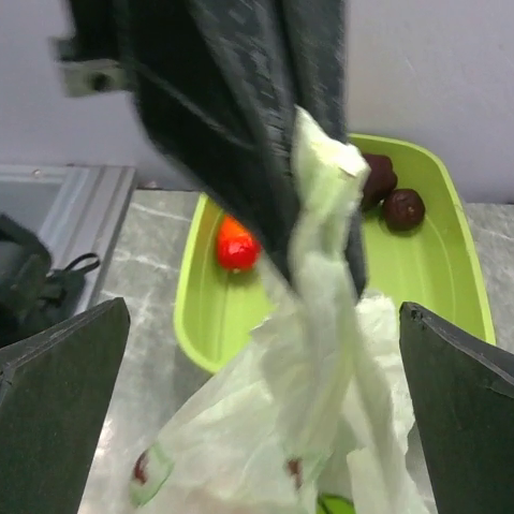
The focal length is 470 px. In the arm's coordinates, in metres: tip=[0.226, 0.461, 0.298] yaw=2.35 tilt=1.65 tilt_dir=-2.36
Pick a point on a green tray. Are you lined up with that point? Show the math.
Green tray: pixel (422, 262)
Where the gripper would land if lowered straight down: (259, 313)
Offset right in the picture ≈ 0.191 m
Offset up in the picture ≈ 0.288 m
Picture right, in the arm's axes = (cos(yaw), sin(yaw)) = (cos(2.35), sin(2.35)) = (-0.703, 0.711)
Picture up, in the arm's axes = (-sin(yaw), cos(yaw)) = (-0.711, -0.703)
Move = offset right × picture right + offset up × picture up = 0.191 × (-0.703, 0.711) + 0.288 × (-0.711, -0.703) = (-0.339, -0.067) m
Goal = tip + move = (0.226, 0.461) + (-0.339, -0.067) = (-0.113, 0.394) m
Length of the move = √((-0.339)² + (-0.067)²) = 0.346 m
Lined up (within 0.02 m)? 0.346 ≥ 0.02, so no
